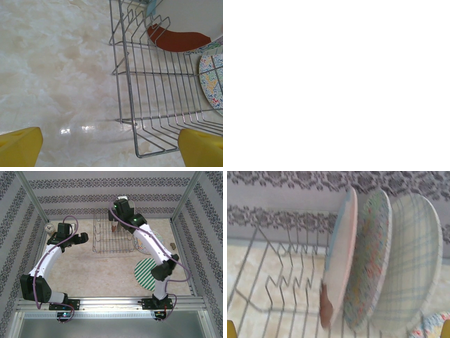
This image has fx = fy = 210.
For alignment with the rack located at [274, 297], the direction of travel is left.
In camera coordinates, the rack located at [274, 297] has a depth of 18.7in.
